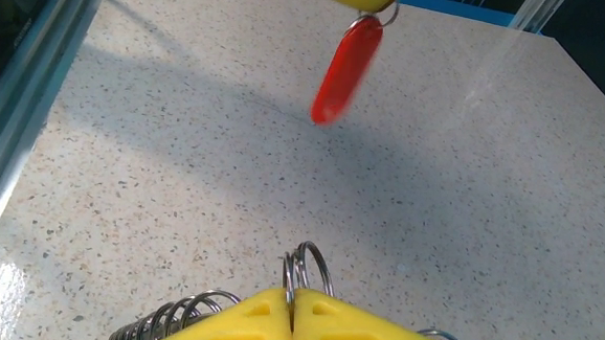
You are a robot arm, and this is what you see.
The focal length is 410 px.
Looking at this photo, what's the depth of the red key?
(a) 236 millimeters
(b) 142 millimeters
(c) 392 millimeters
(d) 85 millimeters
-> b
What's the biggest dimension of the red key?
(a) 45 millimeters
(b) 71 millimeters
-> a
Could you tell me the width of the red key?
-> 12 millimeters
